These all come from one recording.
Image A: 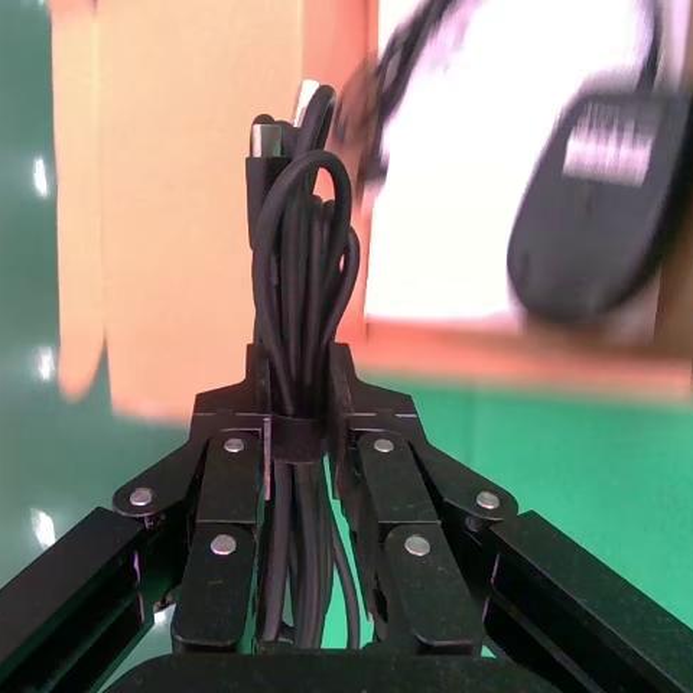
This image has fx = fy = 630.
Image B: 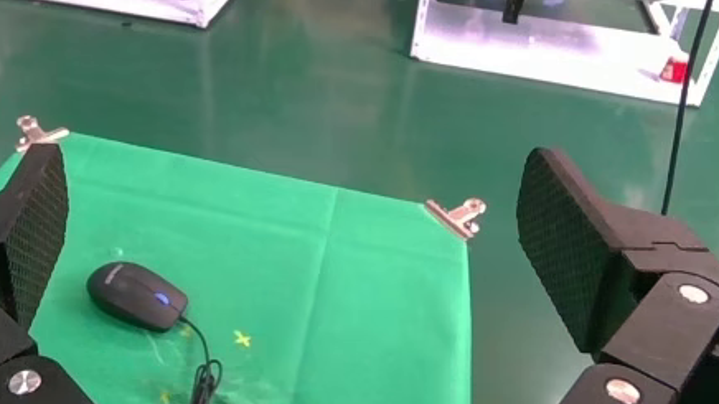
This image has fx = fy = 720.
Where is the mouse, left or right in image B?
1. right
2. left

2.

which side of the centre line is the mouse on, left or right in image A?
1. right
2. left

1.

